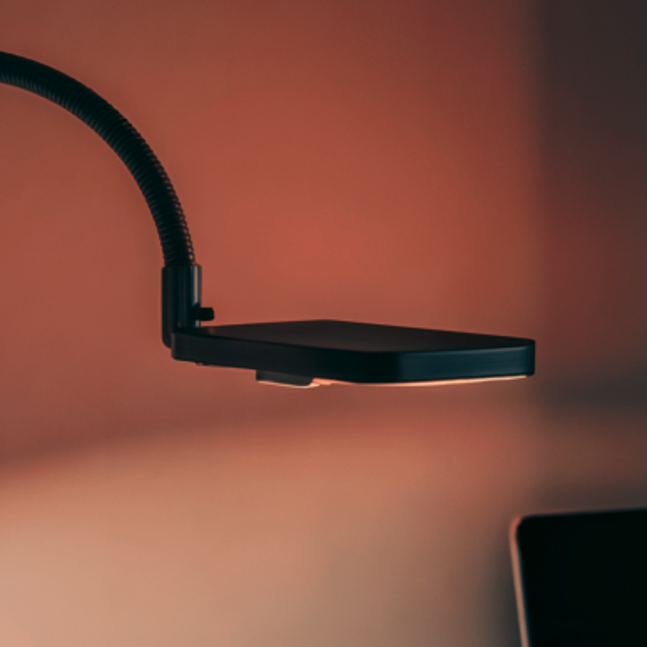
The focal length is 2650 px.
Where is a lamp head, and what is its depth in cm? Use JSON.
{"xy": [330, 346], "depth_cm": 110.3}
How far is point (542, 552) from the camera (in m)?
1.486
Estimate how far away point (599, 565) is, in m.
1.510
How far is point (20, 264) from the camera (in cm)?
161.7
